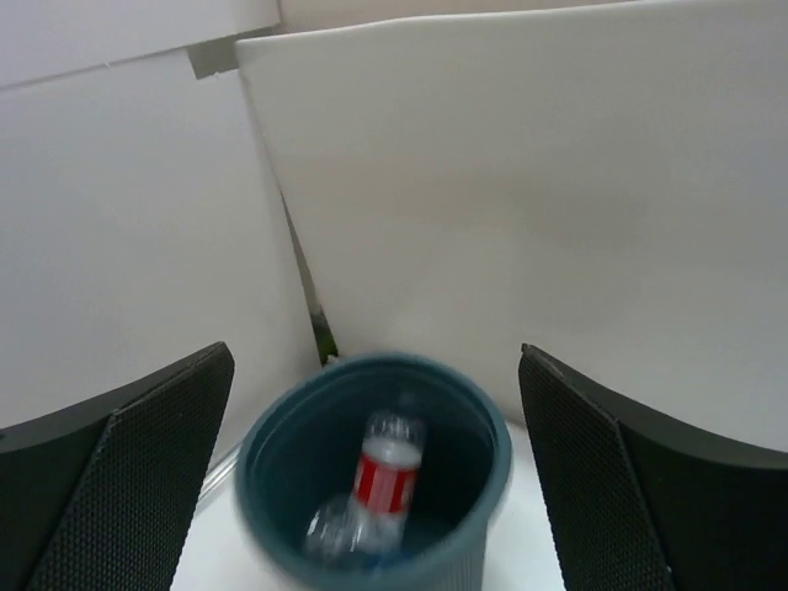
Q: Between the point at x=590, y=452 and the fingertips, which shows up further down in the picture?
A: the point at x=590, y=452
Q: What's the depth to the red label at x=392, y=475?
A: ~46 centimetres
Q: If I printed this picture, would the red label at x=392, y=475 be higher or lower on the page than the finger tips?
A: lower
